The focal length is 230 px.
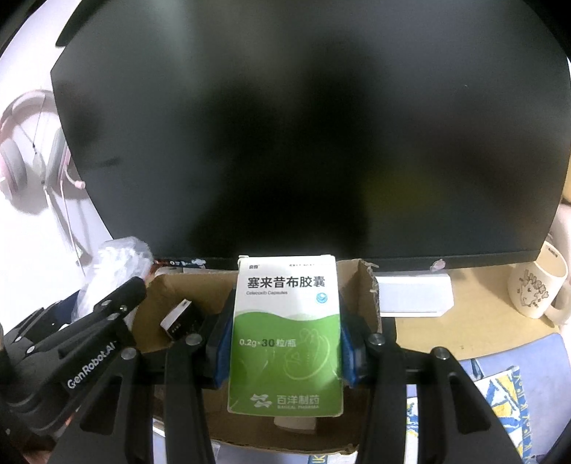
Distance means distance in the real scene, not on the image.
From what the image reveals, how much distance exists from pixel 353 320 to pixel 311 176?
113 millimetres

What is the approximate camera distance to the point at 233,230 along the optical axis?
0.716 feet

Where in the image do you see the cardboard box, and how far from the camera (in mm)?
(362, 288), 199 mm

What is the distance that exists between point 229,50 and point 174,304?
0.898ft

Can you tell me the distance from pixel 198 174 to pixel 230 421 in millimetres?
245

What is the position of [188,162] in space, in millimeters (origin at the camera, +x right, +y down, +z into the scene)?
(-86, -62, 181)

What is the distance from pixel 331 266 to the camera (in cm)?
10.2

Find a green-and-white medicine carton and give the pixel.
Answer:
(286, 336)

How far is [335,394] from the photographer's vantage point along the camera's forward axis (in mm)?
69

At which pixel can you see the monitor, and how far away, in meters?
(304,123), 0.144 meters

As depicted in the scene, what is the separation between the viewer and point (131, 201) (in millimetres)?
226

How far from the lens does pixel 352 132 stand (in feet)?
0.46

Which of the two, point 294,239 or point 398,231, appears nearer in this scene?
point 398,231

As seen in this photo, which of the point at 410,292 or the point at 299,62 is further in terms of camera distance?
the point at 410,292

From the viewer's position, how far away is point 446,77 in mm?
95

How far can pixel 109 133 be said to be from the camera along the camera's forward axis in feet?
0.56

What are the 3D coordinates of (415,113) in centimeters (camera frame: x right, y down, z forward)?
(8.8, -8.1, 11.9)

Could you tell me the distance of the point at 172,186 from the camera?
0.20 metres

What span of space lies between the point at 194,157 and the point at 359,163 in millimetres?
135
